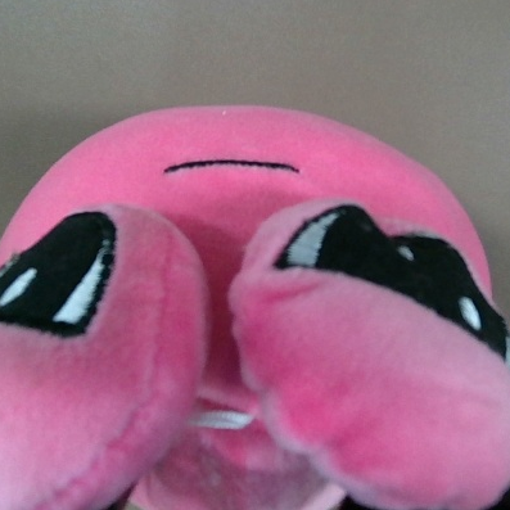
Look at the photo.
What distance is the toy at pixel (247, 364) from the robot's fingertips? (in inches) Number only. 4
